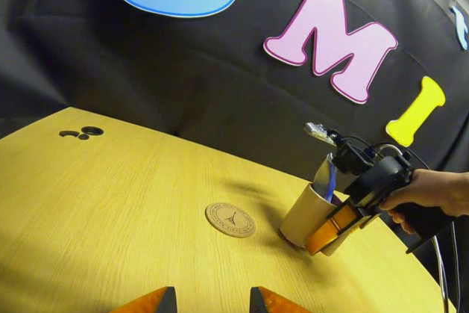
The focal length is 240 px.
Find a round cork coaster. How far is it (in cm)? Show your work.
Pixel: (230, 219)
Edges: (206, 208), (254, 232)
Span in the image = sqrt((254 - 206)**2 + (232 - 208)**2) = 54 px
Physical span ~ 9.3 cm
Depth = focal length * physical span / span in the image = 240 * 9.3 / 54 = 41.3 cm
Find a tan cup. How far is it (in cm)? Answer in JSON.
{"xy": [305, 213], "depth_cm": 37.9}
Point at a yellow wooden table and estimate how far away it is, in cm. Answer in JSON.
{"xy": [77, 209], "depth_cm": 27.7}
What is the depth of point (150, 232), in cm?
30.1
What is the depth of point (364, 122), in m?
0.620
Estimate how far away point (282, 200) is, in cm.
55.7
